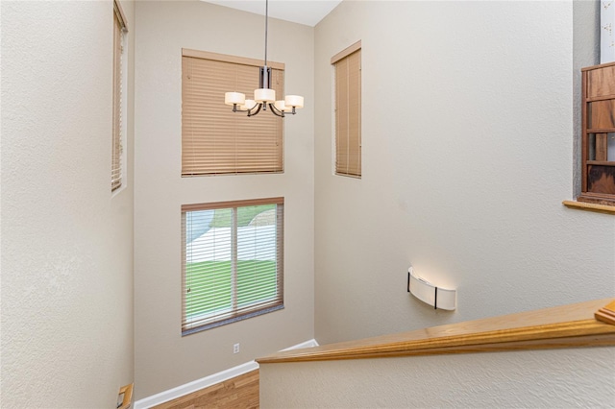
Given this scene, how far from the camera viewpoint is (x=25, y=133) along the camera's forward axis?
0.73m

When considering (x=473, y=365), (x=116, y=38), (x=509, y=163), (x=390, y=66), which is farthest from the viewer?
(x=390, y=66)

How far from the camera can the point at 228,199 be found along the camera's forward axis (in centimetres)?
354

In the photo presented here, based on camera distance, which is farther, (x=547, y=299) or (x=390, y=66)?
(x=390, y=66)

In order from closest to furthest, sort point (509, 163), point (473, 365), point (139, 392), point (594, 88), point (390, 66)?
point (473, 365) → point (594, 88) → point (509, 163) → point (390, 66) → point (139, 392)

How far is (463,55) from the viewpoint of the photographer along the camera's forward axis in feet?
6.59

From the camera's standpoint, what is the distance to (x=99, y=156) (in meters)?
1.45

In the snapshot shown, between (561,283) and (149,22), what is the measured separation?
12.1 feet

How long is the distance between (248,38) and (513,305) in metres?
3.43

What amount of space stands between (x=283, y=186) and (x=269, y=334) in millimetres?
1785

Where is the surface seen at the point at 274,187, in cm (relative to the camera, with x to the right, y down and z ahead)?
(-39, -20, 380)

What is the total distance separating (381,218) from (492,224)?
3.36 ft

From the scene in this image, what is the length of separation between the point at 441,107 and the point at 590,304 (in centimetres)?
189

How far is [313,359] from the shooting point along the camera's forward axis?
1242 mm

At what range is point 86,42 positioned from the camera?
3.97 ft

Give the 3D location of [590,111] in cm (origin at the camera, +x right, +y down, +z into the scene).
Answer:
(126, -41, 144)

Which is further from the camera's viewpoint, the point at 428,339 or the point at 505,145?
the point at 505,145

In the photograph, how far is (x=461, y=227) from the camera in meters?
2.06

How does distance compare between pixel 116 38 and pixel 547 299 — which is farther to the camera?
pixel 116 38

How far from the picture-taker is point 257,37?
11.7 feet

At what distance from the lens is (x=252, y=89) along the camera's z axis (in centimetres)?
362

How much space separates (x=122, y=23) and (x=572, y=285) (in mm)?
3129

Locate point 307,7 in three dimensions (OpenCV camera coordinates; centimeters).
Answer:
(-1, -209, 342)
